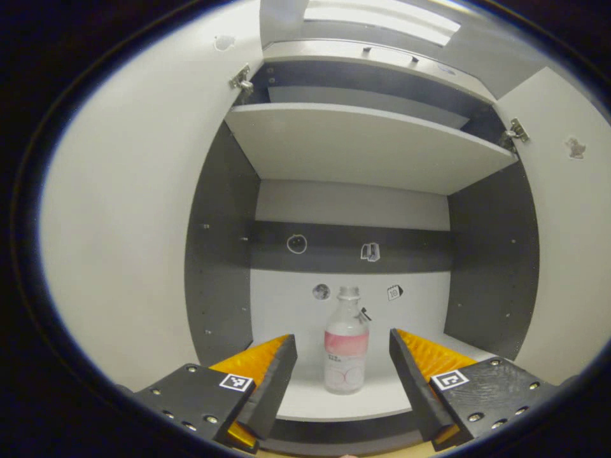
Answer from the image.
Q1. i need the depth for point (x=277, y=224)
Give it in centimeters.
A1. Close to 45.7 centimeters.

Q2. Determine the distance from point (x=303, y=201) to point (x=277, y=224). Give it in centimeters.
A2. They're about 8.6 centimeters apart.

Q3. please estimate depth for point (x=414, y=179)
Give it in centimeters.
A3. About 40.9 centimeters.

